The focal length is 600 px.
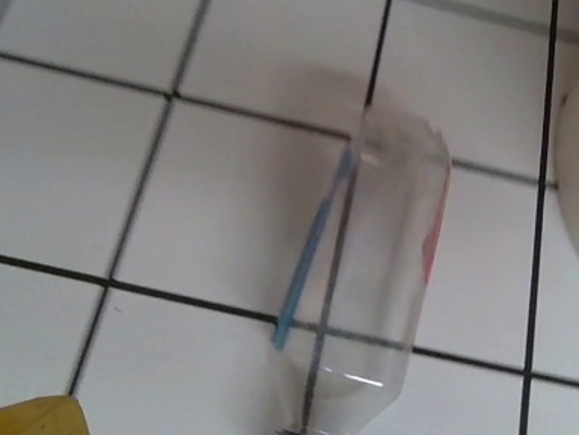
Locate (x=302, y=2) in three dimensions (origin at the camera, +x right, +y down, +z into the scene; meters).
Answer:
(0.008, -0.121, 0.335)

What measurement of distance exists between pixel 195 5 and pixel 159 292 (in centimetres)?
15.9

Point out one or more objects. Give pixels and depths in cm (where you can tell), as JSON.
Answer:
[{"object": "clear blue-capped bottle", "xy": [373, 245]}, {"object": "table", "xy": [18, 147], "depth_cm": 29.9}]

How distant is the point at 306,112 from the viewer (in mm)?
312

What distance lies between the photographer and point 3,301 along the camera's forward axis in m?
0.274

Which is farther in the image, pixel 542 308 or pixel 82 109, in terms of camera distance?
pixel 82 109

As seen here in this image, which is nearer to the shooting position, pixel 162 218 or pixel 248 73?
pixel 162 218

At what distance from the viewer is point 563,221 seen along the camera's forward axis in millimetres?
299

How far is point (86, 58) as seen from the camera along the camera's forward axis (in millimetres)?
317

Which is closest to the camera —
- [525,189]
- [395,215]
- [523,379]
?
[395,215]

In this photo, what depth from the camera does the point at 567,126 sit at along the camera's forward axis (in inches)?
11.73

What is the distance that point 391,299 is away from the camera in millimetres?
248

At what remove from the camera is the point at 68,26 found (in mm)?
323

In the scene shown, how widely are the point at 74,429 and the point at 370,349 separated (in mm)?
166

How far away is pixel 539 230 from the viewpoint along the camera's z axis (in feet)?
0.973

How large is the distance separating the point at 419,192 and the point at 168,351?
130 millimetres

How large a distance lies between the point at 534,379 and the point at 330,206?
0.129 meters

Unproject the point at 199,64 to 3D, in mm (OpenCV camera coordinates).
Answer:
(-47, -81, 319)
